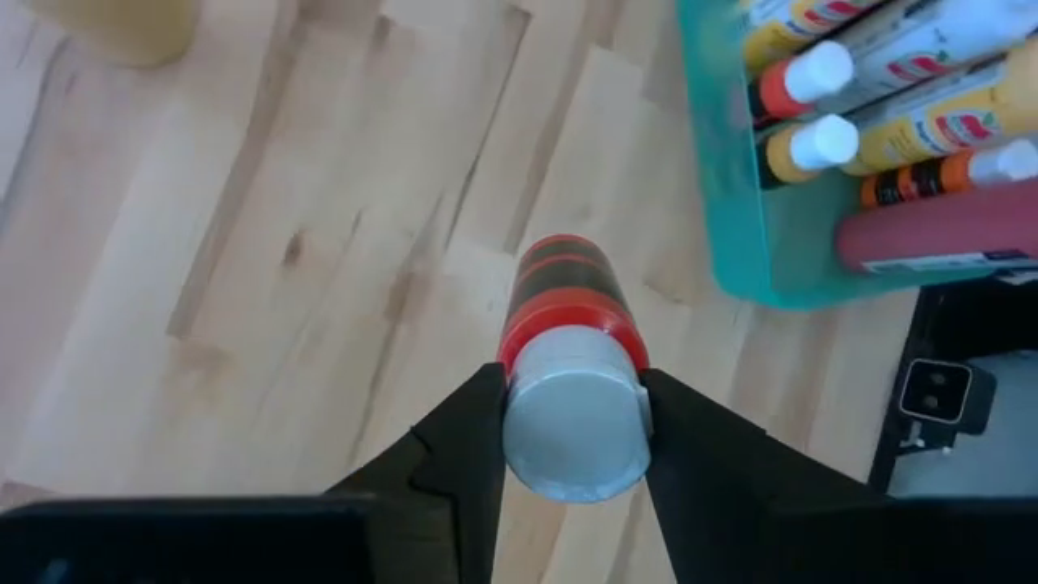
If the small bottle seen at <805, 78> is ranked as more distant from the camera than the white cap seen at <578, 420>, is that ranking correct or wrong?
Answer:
Correct.
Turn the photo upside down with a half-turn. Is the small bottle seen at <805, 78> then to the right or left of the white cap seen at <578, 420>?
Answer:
Left.
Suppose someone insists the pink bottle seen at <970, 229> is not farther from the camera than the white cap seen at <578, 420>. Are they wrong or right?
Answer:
Wrong.
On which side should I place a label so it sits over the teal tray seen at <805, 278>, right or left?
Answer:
Right.
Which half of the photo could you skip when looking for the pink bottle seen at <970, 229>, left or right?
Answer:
Left.
